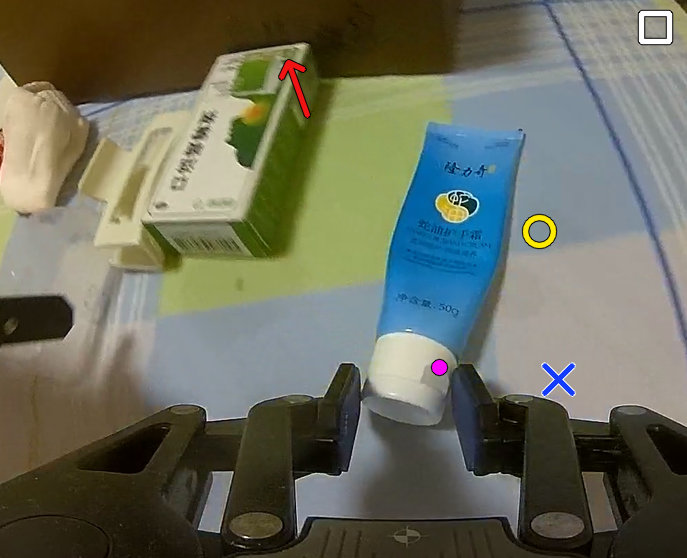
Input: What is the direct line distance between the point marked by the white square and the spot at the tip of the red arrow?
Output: About 21.2 centimetres.
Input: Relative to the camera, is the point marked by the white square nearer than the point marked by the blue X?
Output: Nope.
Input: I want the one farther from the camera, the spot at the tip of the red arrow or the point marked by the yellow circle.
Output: The spot at the tip of the red arrow.
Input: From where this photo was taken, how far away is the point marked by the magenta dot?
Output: About 14.2 centimetres.
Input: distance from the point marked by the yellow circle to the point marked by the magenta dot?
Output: About 8.8 centimetres.
